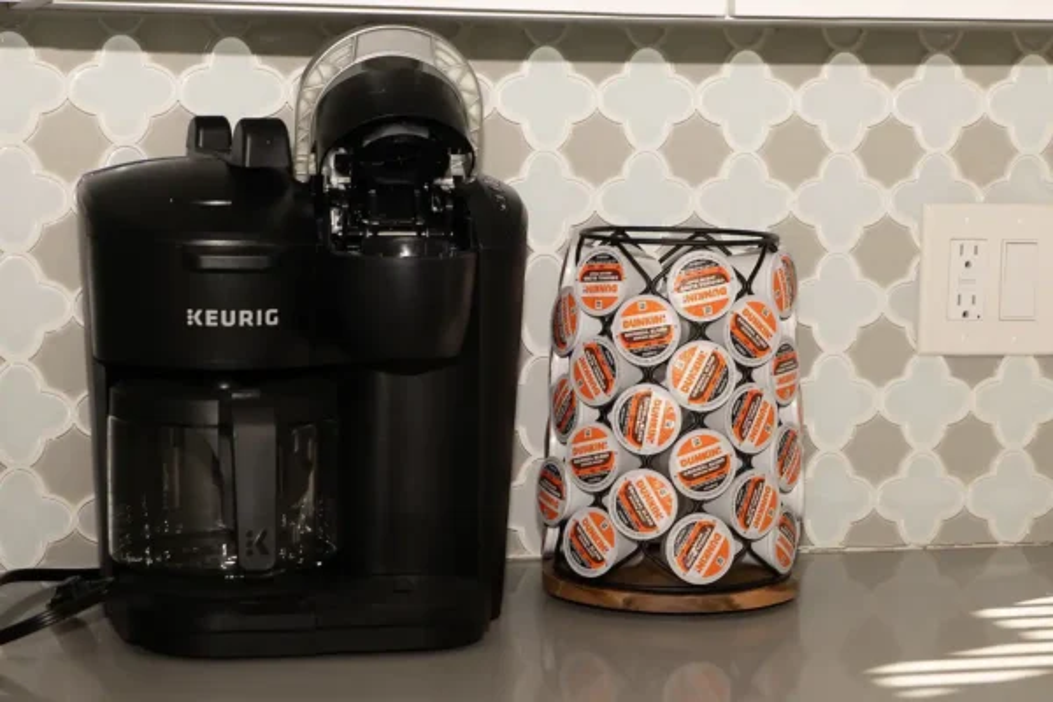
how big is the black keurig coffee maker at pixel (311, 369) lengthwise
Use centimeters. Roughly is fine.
43cm
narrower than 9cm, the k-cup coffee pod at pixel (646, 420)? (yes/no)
Yes
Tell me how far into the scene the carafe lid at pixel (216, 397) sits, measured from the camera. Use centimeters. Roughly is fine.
149cm
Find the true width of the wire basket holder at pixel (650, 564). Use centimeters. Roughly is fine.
15cm
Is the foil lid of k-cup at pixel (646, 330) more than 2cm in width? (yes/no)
Yes
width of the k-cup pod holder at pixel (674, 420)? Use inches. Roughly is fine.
7in
